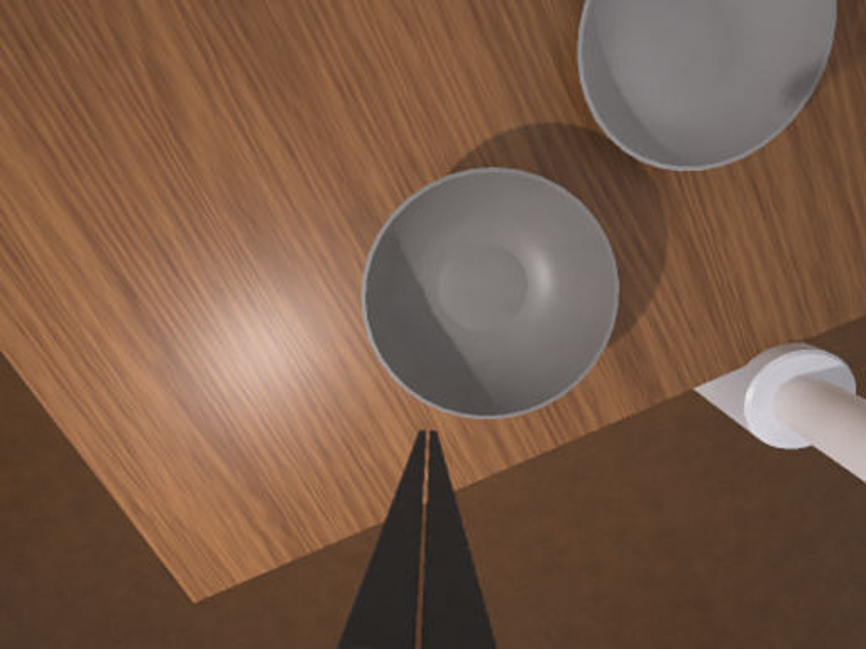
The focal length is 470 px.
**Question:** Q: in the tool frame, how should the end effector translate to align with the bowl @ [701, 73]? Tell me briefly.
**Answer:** That's 20 cm to the right and 16 cm up.

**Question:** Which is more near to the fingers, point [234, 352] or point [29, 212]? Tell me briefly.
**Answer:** The answer is point [234, 352].

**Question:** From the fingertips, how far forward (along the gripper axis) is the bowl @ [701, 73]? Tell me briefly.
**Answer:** Approx. 25 cm.

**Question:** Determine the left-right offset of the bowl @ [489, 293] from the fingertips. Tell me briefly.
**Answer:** About 5 cm to the right.

